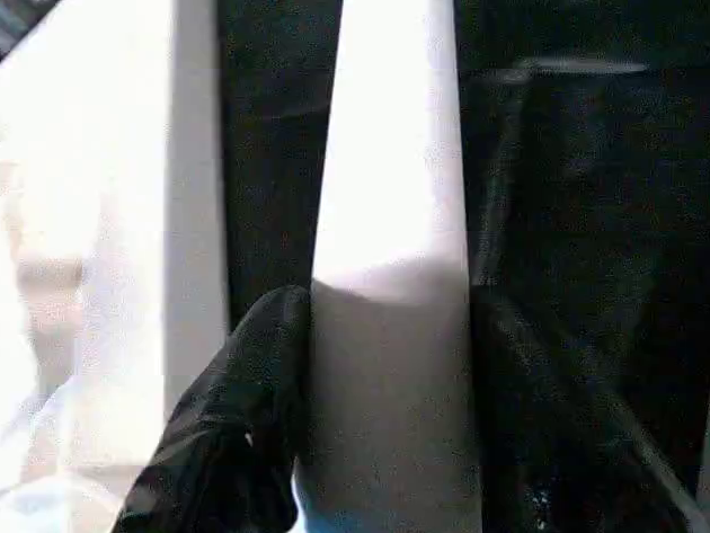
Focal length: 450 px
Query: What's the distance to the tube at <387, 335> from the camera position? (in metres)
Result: 0.094 m
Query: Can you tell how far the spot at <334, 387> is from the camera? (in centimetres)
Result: 9.3 cm
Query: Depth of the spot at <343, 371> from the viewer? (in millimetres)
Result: 93 mm
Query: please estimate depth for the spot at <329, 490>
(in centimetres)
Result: 8.9 cm
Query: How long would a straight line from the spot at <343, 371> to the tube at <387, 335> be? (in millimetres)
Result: 12 mm
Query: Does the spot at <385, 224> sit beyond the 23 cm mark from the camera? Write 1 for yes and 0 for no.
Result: 0
